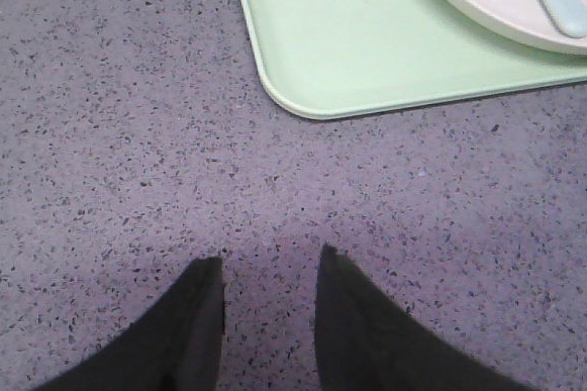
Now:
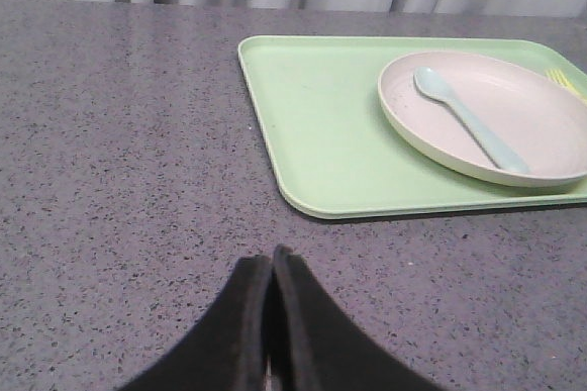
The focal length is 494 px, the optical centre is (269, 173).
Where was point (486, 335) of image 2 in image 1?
[504, 267]
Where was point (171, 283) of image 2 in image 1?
[126, 221]
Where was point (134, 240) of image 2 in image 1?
[77, 163]
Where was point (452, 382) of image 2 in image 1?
[456, 330]
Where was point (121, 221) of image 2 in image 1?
[58, 135]
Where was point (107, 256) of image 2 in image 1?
[44, 187]
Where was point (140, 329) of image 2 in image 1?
[92, 286]
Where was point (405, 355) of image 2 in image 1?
[405, 299]
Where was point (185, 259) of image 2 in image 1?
[142, 185]
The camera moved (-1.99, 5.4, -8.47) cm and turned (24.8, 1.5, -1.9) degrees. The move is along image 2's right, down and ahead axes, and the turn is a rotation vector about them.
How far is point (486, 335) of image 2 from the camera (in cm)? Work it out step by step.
Match in image 1: (504, 267)
Lens distortion: small
Corrected for the turn = (504, 267) rotated by (-24.8, -1.5, 1.9) degrees = (528, 533)
Shift in y = 533 − 335 = 198 px
Pixels from centre = 533 − 173 = 360 px
Depth = (focal length × move down − pixels from centre × move ahead) / shift = (494 × 5.4 − 360 × (-8.47)) / 198 = (2667.6 − (-3049.2)) / 198 = 5716.8 / 198 = 28.9 cm
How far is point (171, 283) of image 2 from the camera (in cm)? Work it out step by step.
Match in image 1: (126, 221)
Lens distortion: small
Corrected for the turn = (126, 221) rotated by (-24.8, -1.5, 1.9) degrees = (83, 458)
Shift in y = 458 − 283 = 175 px
Pixels from centre = 458 − 173 = 285 px
Depth = (focal length × move down − pixels from centre × move ahead) / shift = (494 × 5.4 − 285 × (-8.47)) / 175 = (2667.6 − (-2413.95)) / 175 = 5081.55 / 175 = 29.0 cm
